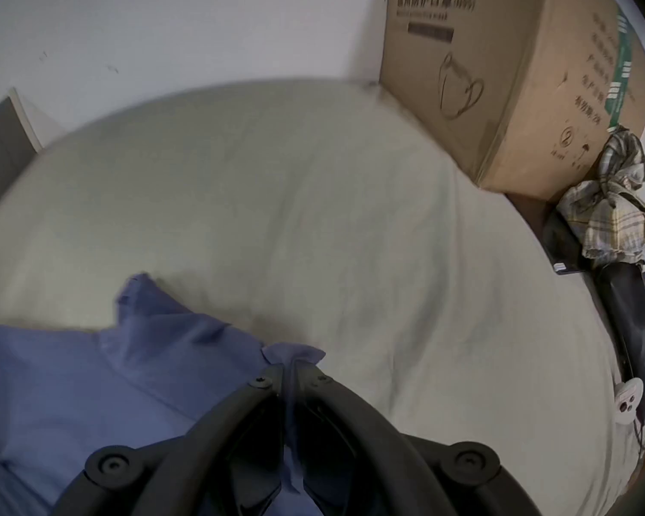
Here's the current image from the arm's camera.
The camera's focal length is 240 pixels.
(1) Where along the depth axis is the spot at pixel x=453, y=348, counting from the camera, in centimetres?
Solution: roughly 17.6 centimetres
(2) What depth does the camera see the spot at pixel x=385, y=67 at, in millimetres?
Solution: roughly 605 millimetres
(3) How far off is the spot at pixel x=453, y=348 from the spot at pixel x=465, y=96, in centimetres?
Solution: roughly 39.7 centimetres
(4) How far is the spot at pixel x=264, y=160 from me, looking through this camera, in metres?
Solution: roughly 0.305 metres
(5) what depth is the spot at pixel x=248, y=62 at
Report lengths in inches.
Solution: roughly 23.0 inches
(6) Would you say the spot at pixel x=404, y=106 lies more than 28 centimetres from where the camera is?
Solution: yes
